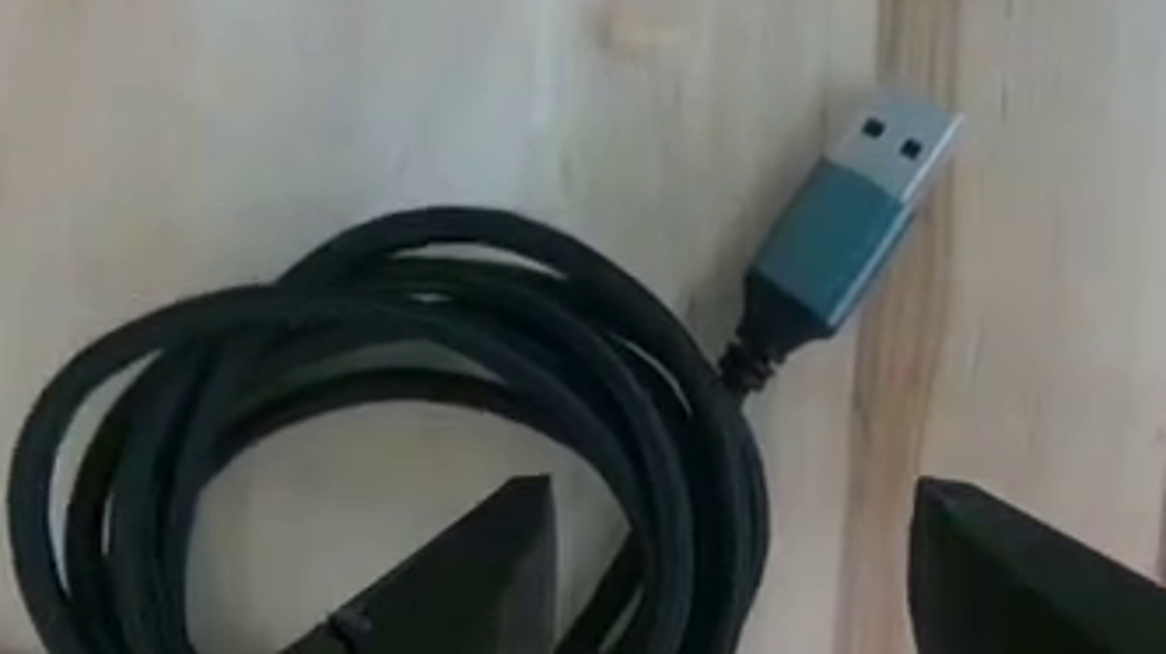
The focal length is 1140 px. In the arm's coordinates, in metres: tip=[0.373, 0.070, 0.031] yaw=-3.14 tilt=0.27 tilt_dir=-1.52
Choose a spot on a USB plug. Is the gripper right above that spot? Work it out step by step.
USB plug: at (842, 225)
Spot straight below the gripper: (736, 473)
Offset right in the image ~ 0.013 m
Offset up in the image ~ 0.030 m
Image right, in the arm's axes = (cos(yaw), sin(yaw)) = (cos(-3.14), sin(-3.14)) = (-1.000, -0.002)
Image up, in the arm's axes = (-sin(yaw), cos(yaw)) = (0.002, -1.000)
Move = offset right * image right + offset up * image up = 0.013 * (-1.000, -0.002) + 0.030 * (0.002, -1.000) = (-0.013, -0.030) m
New position = tip + move = (0.373, 0.070) + (-0.013, -0.030) = (0.360, 0.040) m
Length of the move = sqrt((-0.013)**2 + (-0.030)**2) = 0.033 m
Lined up (within 0.02 m)? 0.033 >= 0.02, so no
